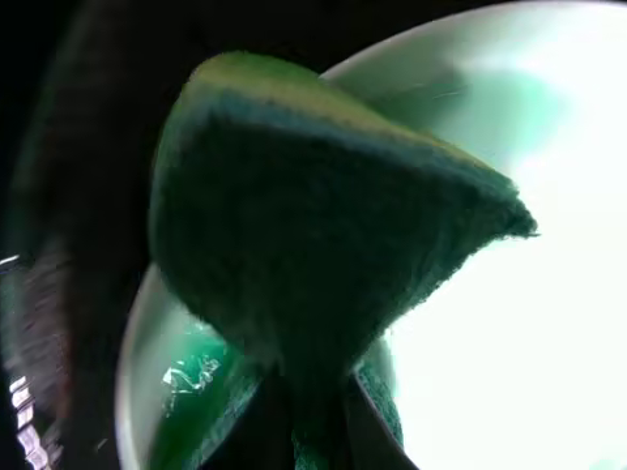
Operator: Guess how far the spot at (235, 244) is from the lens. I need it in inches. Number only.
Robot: 3.0
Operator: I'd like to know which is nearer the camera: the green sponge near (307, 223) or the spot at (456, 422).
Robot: green sponge near (307, 223)
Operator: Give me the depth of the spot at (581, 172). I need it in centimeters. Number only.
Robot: 10.5
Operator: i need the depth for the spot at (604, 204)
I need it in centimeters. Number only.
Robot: 10.9
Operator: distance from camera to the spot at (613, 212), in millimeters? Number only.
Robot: 110
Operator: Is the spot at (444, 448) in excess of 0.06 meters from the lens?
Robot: yes
